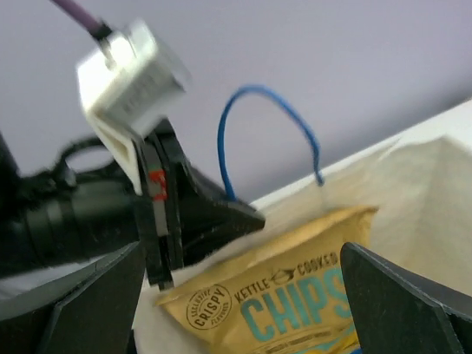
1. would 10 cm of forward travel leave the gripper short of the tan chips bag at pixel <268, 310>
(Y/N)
N
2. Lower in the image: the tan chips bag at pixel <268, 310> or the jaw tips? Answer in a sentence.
In the image, the tan chips bag at pixel <268, 310> appears lower than the jaw tips.
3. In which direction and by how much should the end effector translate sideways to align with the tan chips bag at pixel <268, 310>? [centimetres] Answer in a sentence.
The side offset from the fingertips to the tan chips bag at pixel <268, 310> works out to 2.4 cm to the right.
